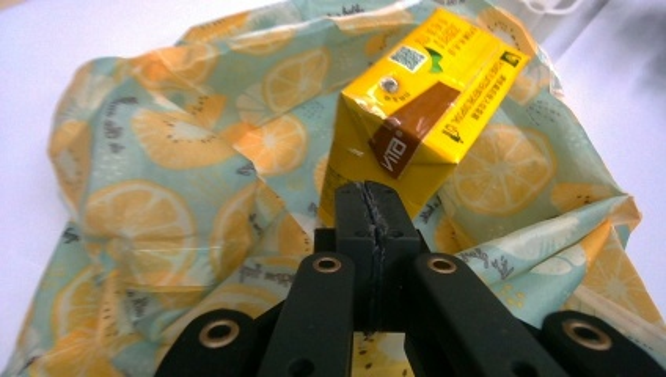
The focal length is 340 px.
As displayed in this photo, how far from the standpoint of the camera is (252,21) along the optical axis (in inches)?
7.17

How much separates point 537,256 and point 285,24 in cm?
16.3

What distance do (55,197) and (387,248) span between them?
0.645 ft

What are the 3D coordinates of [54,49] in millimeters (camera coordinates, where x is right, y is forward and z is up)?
(-193, 234, 96)

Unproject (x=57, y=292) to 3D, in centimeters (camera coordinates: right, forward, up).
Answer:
(-12.3, 15.1, -4.7)

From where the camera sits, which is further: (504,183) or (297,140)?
(297,140)

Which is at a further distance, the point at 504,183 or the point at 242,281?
the point at 504,183

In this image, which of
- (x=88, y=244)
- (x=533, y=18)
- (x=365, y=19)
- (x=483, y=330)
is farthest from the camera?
(x=533, y=18)

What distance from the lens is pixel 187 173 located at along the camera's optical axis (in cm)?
13.6

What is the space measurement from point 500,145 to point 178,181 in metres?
0.153

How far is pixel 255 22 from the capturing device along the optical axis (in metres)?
0.182

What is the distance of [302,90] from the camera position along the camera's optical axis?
0.676 ft

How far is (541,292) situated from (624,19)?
38.1cm

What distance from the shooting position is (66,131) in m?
0.147

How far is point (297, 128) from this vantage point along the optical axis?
0.221m

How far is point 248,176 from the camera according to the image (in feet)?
0.471

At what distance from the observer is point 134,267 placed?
0.122 m
